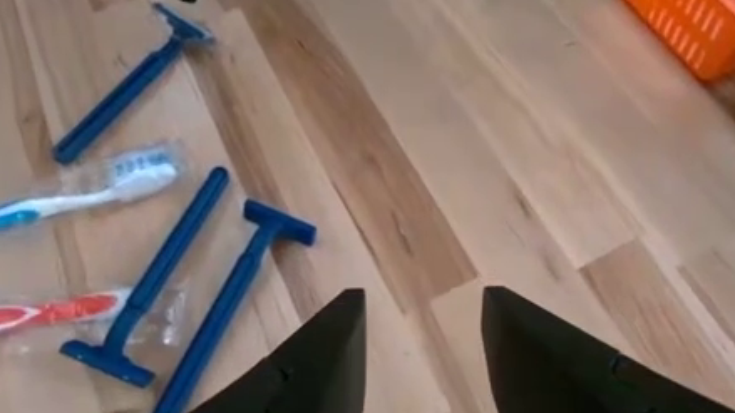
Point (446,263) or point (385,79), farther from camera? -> Point (385,79).
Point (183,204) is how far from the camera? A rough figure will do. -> Approx. 11 inches.
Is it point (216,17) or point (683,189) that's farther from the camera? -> Point (216,17).
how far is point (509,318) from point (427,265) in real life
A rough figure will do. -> Approx. 7 inches.
